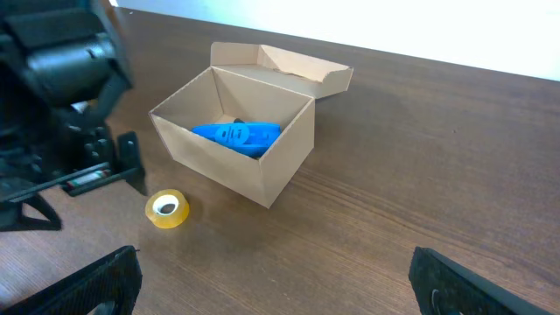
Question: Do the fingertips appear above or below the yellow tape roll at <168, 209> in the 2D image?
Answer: Below.

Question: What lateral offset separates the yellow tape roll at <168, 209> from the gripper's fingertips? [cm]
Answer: Left: 15.8 centimetres.

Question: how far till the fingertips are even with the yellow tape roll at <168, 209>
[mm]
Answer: 264 millimetres.

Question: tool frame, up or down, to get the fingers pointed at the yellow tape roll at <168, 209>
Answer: Down.

